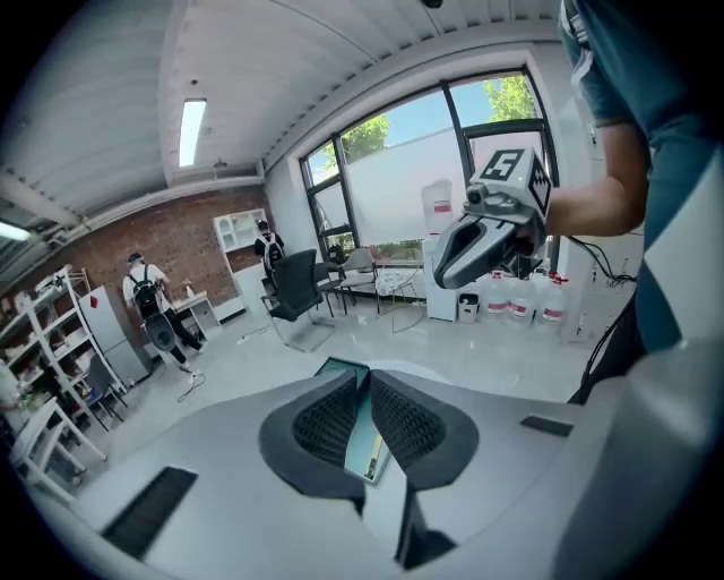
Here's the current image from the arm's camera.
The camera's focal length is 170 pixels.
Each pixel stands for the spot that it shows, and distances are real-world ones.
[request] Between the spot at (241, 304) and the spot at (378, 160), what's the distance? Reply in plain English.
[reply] Just about 401 centimeters.
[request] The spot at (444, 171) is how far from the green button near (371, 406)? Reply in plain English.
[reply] This photo doesn't show any green button.
